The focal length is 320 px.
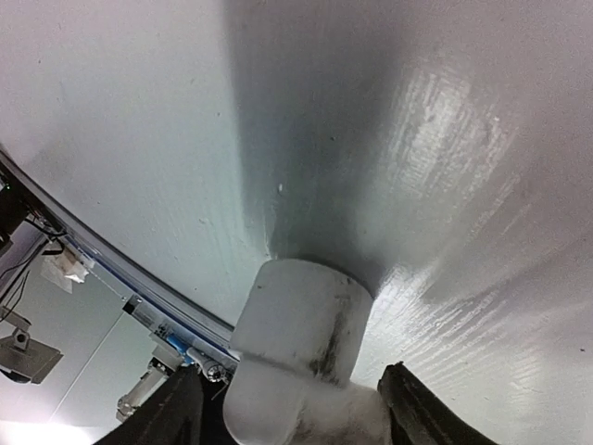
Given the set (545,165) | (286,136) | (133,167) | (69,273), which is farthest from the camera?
(69,273)

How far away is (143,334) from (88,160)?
6.581 feet

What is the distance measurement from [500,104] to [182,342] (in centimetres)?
68.1

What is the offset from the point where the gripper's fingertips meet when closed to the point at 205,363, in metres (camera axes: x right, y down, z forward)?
(-0.169, 0.225, 0.478)

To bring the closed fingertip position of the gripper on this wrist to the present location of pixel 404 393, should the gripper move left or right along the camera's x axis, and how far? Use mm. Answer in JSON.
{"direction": "right", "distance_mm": 30}

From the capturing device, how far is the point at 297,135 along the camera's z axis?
0.061 m

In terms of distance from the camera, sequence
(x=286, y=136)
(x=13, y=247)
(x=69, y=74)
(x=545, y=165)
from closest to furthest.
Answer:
(x=545, y=165) → (x=286, y=136) → (x=69, y=74) → (x=13, y=247)

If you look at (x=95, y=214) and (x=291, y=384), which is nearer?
(x=291, y=384)

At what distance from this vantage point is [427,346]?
102mm

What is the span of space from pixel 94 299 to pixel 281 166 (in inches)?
69.52

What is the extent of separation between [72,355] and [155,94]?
190.2 centimetres

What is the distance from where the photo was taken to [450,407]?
0.492 feet

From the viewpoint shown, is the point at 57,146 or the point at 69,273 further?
the point at 69,273

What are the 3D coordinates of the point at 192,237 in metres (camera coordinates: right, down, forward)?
(-0.043, 0.007, 0.137)

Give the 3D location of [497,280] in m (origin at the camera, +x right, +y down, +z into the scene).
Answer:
(0.046, 0.013, 0.060)

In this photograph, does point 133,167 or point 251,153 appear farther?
point 133,167

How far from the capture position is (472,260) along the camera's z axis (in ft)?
0.197

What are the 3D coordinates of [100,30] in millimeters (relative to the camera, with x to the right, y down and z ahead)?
(-49, -50, 62)

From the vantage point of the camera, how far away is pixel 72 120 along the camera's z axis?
113 mm

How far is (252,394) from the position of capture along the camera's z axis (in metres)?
0.069

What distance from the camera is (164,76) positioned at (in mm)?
65

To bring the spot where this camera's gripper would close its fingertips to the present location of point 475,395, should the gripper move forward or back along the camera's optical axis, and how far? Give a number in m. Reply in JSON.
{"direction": "forward", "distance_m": 0.024}

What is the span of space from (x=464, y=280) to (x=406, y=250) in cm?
1.6

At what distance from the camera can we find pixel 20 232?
0.562 metres

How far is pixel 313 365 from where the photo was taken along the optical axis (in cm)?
7.2

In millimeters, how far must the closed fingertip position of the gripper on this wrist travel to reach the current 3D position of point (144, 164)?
92

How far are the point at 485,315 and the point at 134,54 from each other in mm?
111
